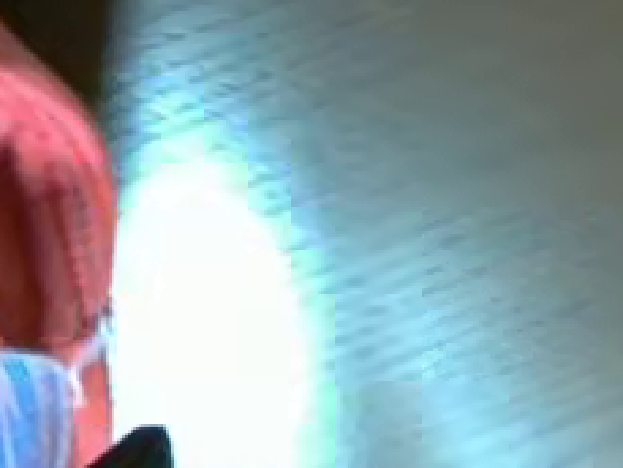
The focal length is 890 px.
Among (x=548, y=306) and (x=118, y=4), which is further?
(x=548, y=306)

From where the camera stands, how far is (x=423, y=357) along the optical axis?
0.708 ft

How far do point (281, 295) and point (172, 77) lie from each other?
0.056 meters

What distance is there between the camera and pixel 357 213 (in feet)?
0.631

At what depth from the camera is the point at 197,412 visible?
21.6 cm

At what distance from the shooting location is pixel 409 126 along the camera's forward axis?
183 mm

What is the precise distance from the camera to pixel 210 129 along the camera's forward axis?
17.9 cm

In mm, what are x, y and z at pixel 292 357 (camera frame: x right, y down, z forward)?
(-4, 29, 211)

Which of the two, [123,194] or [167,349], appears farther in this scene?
[167,349]

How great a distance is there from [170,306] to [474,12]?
91 mm

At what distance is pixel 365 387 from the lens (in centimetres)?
21.8

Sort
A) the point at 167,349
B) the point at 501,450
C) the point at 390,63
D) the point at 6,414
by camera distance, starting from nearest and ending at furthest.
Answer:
1. the point at 6,414
2. the point at 390,63
3. the point at 167,349
4. the point at 501,450

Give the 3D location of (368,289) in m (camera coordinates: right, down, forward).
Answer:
(0.014, 0.012, 0.203)

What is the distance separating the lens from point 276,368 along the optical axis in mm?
212

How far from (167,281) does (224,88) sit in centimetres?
4.6

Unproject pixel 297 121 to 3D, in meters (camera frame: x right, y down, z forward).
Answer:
(-0.002, -0.023, 0.180)

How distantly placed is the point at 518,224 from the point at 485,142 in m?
0.023

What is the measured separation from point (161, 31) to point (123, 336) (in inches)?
2.79

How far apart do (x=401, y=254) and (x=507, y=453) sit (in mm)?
73

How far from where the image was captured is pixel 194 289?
0.198 meters

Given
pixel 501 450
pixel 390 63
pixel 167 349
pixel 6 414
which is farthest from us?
pixel 501 450

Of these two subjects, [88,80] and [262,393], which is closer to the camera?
[88,80]

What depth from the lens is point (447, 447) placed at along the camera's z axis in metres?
0.232
